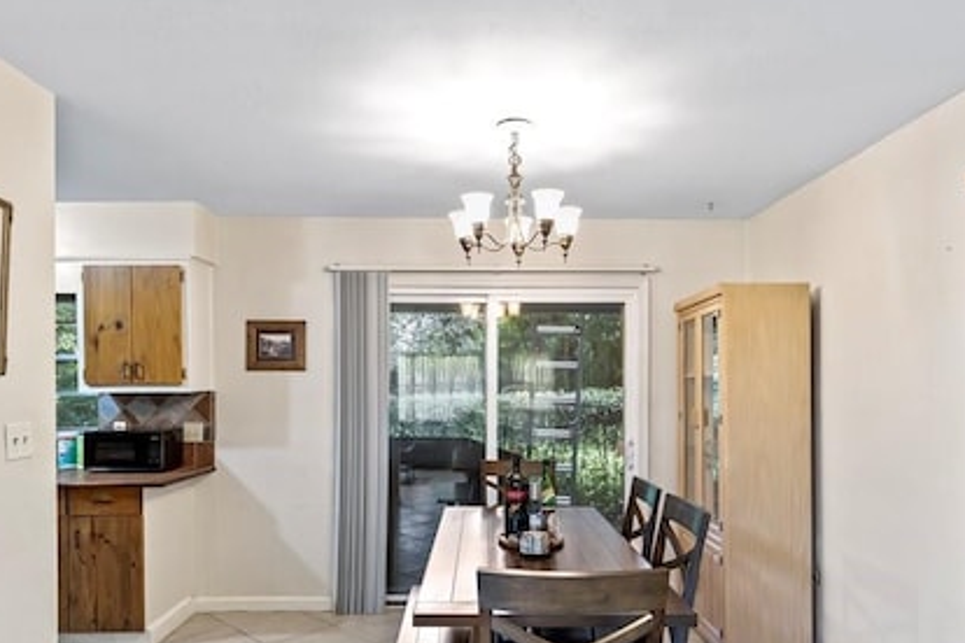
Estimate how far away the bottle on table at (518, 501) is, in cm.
295.5
